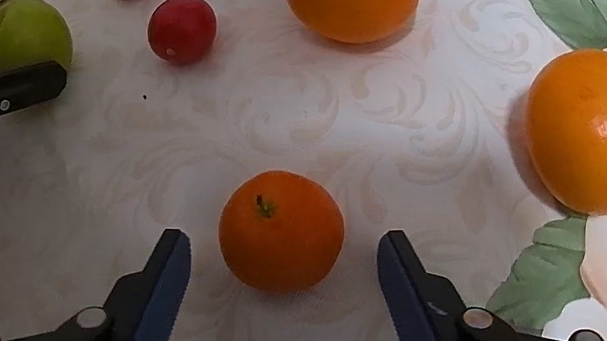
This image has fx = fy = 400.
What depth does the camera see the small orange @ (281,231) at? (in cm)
10.2 cm, roughly.
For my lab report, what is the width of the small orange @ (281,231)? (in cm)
Somewhere near 3.5 cm.
